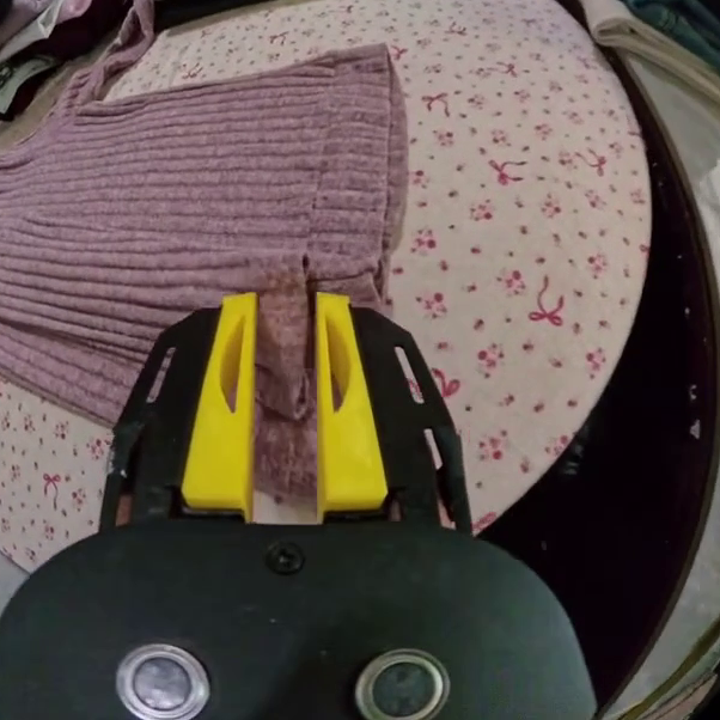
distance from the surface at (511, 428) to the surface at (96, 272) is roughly 293 millimeters
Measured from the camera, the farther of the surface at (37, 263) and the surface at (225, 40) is the surface at (225, 40).
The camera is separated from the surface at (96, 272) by 187 millimeters.
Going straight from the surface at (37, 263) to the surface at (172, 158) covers 159 millimeters.
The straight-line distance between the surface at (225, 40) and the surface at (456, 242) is 364 millimeters.
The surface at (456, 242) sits 199 millimeters from the camera.
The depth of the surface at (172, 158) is 216 millimeters.
